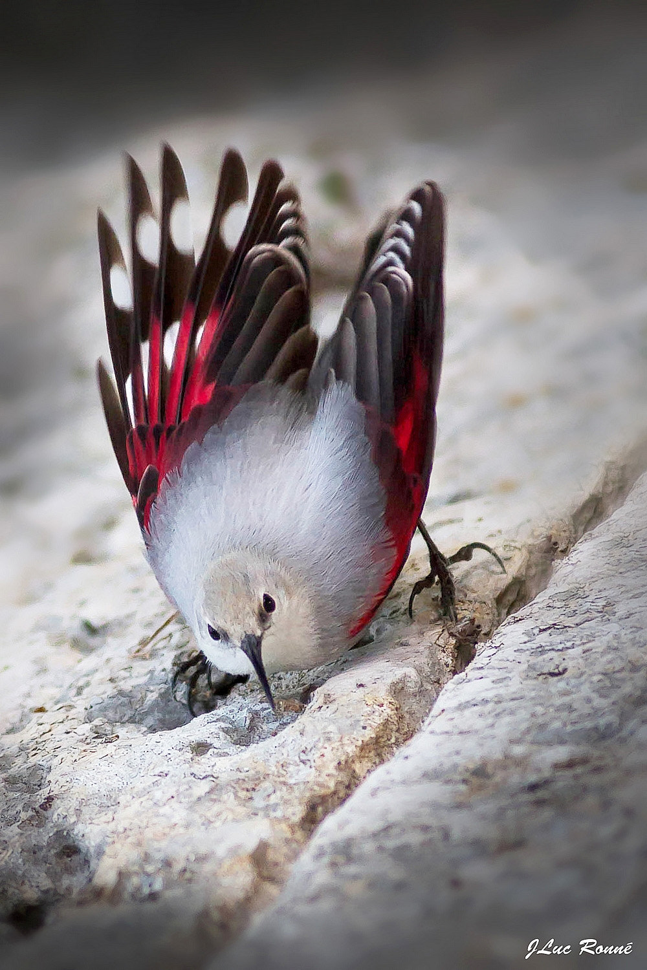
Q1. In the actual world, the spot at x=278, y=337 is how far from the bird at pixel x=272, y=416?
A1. Around 1.6cm, point to point.

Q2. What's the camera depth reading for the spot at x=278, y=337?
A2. 26.1cm.

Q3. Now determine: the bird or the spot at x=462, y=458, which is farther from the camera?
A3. Looks like the spot at x=462, y=458.

